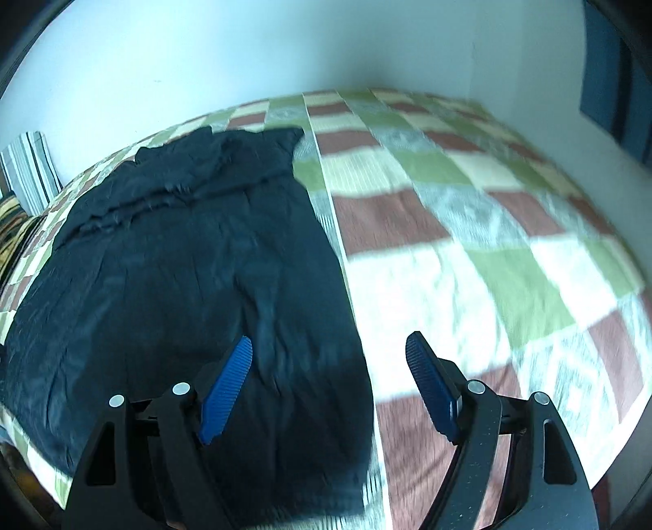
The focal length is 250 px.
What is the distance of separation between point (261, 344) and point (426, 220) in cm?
18.2

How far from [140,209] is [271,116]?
14.74 inches

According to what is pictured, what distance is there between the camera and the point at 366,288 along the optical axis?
0.585 feet

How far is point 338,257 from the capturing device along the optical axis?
19.9cm

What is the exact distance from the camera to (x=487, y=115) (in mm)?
498

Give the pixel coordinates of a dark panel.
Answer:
(611, 73)

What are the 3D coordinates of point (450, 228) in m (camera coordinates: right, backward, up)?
(0.115, -0.213, 0.041)

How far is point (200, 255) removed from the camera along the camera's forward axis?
19.5cm

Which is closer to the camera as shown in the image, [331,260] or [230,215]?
[331,260]

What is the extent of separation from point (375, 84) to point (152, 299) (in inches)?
31.83

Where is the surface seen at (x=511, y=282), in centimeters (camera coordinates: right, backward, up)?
(15.2, -16.7, -0.9)

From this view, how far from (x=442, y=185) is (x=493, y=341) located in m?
0.20

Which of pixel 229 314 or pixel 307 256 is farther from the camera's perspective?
pixel 307 256

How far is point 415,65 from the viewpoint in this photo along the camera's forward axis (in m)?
0.55

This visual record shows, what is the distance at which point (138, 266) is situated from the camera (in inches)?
7.53

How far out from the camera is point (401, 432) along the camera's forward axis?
0.11m

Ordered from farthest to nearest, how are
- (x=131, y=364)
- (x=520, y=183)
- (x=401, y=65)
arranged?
(x=401, y=65) → (x=520, y=183) → (x=131, y=364)

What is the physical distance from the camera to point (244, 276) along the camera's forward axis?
17.9 cm
